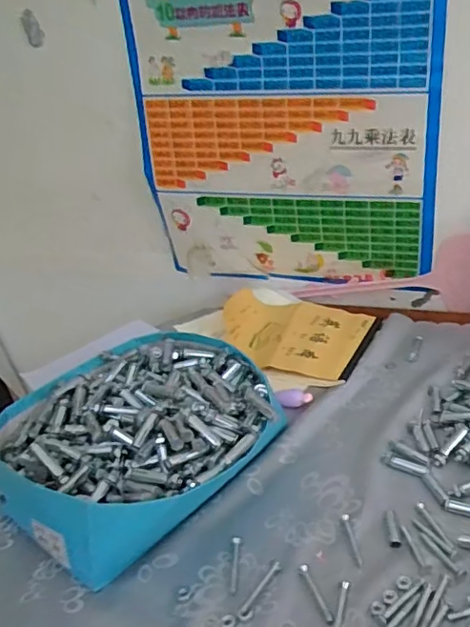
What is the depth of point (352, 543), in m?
0.531
